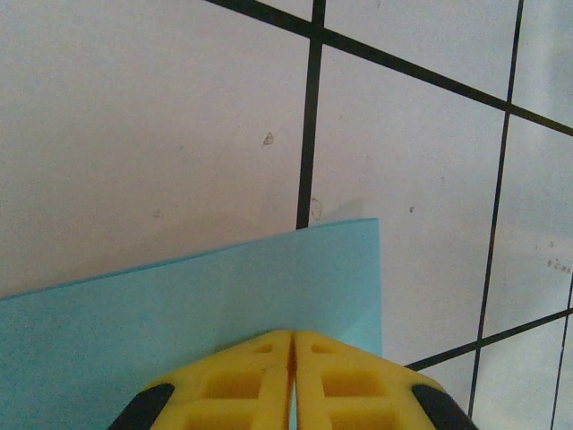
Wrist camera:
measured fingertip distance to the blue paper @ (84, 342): 0.05 m
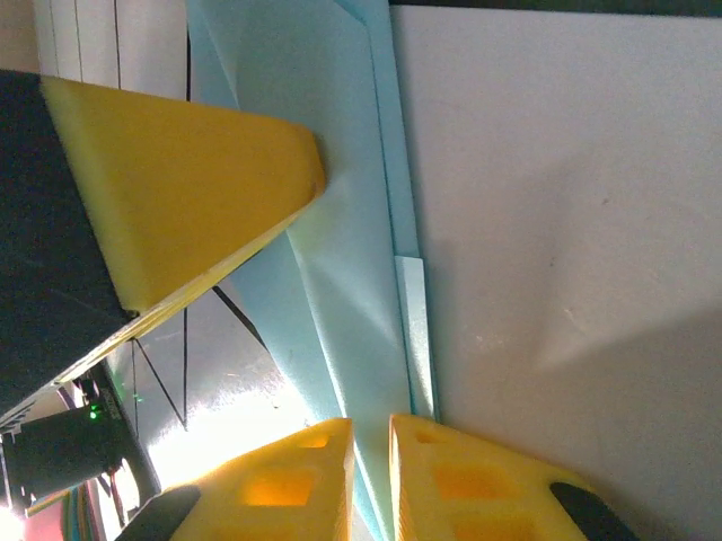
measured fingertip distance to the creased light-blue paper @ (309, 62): 0.08 m
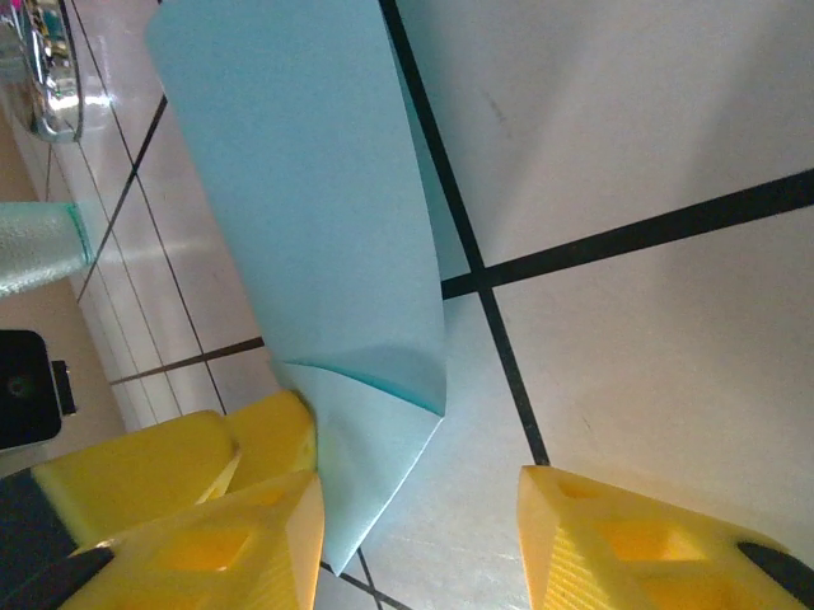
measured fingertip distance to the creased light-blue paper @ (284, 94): 0.09 m
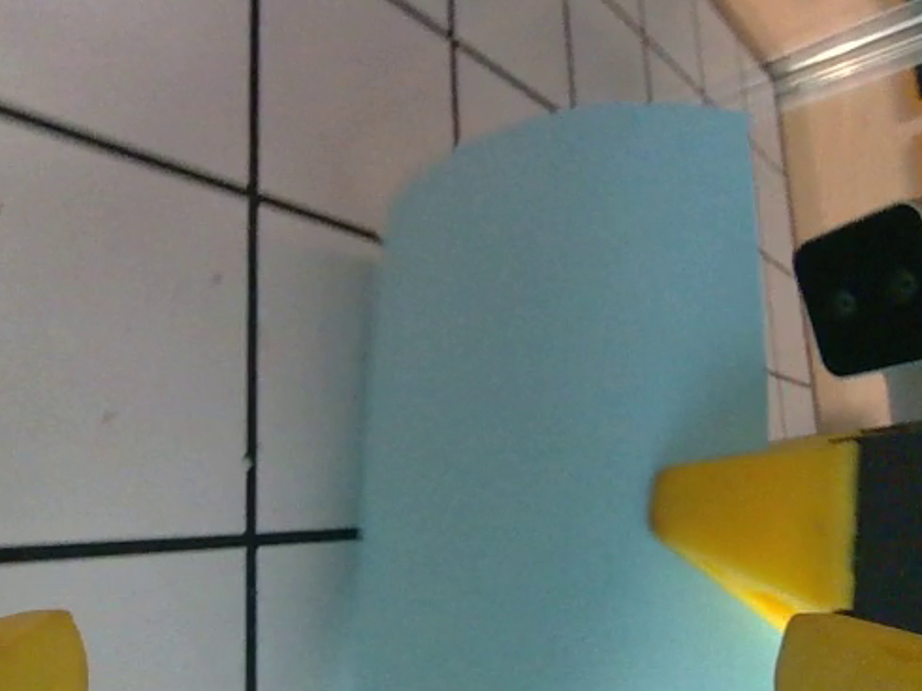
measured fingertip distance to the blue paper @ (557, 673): 0.08 m
